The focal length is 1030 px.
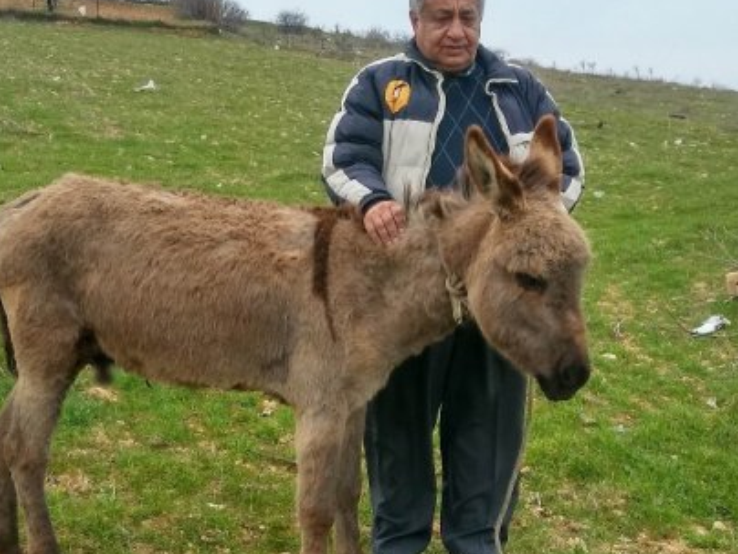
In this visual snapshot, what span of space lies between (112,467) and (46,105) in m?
17.6

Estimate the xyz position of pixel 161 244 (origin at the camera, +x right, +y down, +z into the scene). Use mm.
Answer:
(-936, -148, 4665)

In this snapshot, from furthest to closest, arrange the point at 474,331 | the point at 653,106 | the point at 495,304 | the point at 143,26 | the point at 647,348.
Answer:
the point at 143,26, the point at 653,106, the point at 647,348, the point at 474,331, the point at 495,304

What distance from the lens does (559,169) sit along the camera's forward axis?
14.4 ft

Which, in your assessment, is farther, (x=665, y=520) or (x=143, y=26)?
(x=143, y=26)

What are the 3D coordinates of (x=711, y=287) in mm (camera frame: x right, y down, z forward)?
(3943, 126, 11739)

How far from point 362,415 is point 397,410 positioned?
0.46 meters

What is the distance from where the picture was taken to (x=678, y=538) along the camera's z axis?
600 centimetres

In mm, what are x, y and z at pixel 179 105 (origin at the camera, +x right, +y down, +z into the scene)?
(-4443, -4038, 24322)

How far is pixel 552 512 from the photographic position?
20.3 ft

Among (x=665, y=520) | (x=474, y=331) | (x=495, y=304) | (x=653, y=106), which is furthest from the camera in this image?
(x=653, y=106)

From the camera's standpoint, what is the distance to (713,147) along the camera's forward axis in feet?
74.4

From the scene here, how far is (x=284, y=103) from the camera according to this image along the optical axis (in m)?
26.4

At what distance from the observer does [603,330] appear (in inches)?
403

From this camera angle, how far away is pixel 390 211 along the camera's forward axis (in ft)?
14.7

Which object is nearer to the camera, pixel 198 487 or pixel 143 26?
pixel 198 487

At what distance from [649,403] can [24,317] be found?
538cm

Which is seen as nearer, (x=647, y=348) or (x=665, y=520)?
(x=665, y=520)

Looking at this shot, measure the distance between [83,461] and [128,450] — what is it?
31 centimetres

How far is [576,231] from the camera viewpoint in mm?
4202

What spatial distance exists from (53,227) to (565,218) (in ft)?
7.44

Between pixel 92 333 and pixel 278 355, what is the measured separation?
903 mm

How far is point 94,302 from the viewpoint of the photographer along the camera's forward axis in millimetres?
4678
